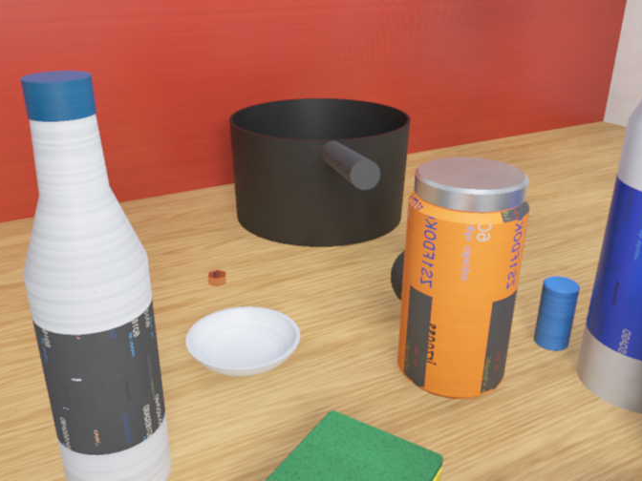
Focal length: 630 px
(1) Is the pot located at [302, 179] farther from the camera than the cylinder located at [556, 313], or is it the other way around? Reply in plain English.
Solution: The pot is further.
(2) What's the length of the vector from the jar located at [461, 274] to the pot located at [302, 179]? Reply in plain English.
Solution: Approximately 27.3 cm.
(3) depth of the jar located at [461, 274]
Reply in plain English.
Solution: Somewhere near 39.4 cm.
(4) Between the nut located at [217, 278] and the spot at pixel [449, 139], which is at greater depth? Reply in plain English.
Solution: Probably the spot at pixel [449, 139].
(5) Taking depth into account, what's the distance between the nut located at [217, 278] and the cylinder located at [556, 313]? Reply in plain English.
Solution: Around 29.0 cm.
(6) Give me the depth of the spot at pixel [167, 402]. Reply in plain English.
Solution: 43.1 cm or so.
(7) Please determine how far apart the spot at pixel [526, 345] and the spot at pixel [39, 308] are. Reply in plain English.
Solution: My estimate is 36.2 cm.
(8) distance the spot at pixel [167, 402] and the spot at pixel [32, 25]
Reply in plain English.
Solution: About 45.6 cm, straight-line.
